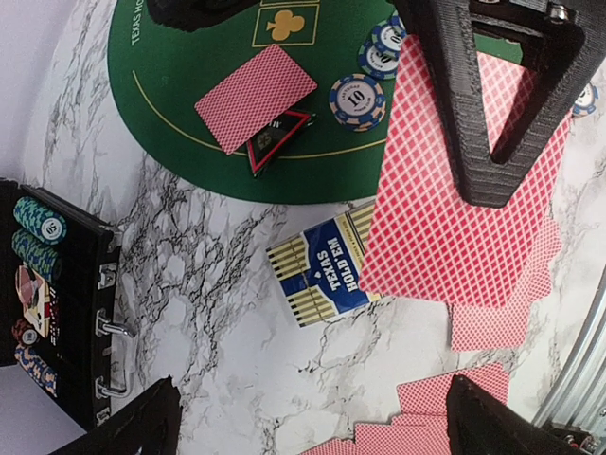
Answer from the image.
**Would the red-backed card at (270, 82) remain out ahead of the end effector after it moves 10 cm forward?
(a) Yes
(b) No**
(a) Yes

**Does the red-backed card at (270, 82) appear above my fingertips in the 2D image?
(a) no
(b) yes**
(b) yes

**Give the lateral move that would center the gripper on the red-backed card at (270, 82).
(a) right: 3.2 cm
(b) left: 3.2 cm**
(b) left: 3.2 cm

